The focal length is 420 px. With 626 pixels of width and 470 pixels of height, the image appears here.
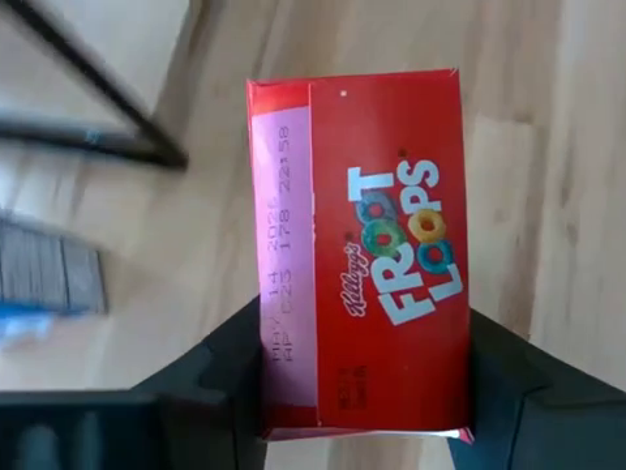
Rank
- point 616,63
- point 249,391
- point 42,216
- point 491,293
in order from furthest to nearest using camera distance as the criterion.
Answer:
point 42,216 > point 616,63 > point 491,293 > point 249,391

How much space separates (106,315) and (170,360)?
48 mm

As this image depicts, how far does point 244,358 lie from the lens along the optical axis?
6.9 centimetres

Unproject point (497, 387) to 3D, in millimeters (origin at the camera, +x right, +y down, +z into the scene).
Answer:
(30, 25, 68)

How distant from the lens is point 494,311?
21.5cm

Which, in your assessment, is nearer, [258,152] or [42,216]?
[258,152]

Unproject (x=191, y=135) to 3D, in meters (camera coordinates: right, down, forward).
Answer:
(-0.076, -0.062, 0.263)

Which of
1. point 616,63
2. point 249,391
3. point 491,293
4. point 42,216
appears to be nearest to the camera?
point 249,391

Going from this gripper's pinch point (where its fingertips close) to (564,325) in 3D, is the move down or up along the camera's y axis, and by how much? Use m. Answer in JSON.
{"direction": "down", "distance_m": 0.026}

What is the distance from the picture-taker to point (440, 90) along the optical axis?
0.075m

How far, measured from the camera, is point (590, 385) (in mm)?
61

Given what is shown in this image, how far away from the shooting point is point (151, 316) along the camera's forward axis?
0.238 meters

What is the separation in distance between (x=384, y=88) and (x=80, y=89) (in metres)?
0.211

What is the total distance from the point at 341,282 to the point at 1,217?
0.181 m

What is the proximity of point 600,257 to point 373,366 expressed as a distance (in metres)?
0.199

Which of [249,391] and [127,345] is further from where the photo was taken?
[127,345]

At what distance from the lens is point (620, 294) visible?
209mm

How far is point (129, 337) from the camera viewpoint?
237mm

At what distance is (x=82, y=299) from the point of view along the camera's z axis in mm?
221

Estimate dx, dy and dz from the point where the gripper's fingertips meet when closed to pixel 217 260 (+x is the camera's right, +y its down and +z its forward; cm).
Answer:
(-6.6, -0.5, 13.2)

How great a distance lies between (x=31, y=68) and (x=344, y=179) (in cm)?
24.2

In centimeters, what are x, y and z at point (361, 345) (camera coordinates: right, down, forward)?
(0.8, 1.9, 7.2)

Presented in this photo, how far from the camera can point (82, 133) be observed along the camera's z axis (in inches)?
8.80

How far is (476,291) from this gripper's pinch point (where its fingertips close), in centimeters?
13.3

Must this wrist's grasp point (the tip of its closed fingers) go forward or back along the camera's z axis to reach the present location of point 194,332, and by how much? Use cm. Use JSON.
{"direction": "forward", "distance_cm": 12.3}

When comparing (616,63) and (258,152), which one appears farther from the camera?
(616,63)

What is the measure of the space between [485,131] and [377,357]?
20.5cm
